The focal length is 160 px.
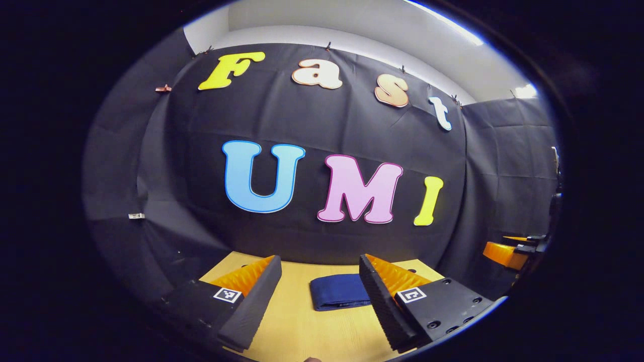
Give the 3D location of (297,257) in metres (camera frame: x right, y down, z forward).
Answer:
(-0.121, 0.416, 0.714)

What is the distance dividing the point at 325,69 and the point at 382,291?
93.3 centimetres

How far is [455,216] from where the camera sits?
73.5cm

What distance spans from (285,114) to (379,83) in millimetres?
542

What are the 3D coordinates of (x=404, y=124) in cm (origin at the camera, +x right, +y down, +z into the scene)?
(41.1, -33.2, 67.7)

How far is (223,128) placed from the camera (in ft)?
1.86

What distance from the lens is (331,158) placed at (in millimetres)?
630

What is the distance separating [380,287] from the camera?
0.248 ft

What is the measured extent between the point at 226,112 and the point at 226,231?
0.62m

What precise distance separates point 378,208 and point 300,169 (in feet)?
1.26

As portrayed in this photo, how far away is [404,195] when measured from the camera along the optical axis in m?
0.68

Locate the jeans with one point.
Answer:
(338, 292)

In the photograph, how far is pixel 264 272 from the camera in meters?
0.10

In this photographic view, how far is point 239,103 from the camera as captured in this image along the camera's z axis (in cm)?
56.3

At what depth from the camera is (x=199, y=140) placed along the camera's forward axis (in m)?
0.55
